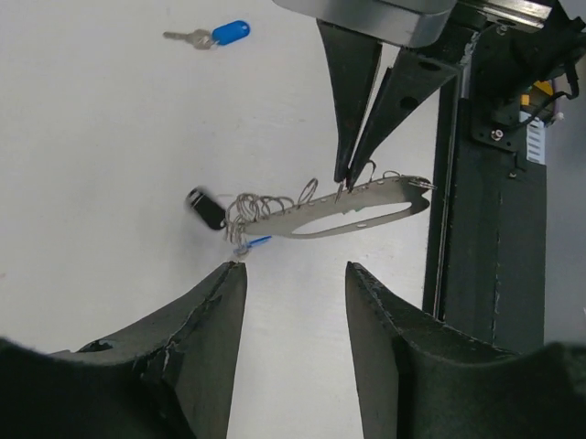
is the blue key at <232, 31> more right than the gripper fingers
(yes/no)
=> No.
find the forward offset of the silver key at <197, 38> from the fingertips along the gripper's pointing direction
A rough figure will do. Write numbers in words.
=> Thirty-seven centimetres.
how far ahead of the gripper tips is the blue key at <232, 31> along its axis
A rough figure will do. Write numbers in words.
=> Thirty-eight centimetres.
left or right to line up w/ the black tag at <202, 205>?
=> Left.
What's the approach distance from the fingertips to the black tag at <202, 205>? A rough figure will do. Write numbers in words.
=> Nineteen centimetres.
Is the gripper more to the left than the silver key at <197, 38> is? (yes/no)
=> No.
